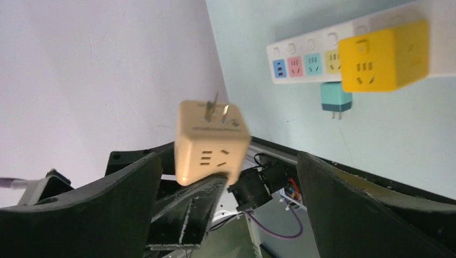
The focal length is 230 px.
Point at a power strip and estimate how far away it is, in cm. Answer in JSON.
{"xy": [303, 56], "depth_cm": 38.0}
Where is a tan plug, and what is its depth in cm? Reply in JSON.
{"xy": [213, 137], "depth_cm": 17.5}
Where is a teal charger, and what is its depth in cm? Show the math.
Position in the image: (336, 99)
Endpoints: (335, 82), (337, 112)
Size in pixels = √((337 − 335)² + (112 − 82)²) = 30 px
True size ≈ 4.6 cm
Depth = focal length × true size / size in pixels = 230 × 4.6 / 30 = 35.3 cm
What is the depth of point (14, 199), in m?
0.593
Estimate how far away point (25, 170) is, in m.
0.607
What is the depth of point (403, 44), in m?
0.209
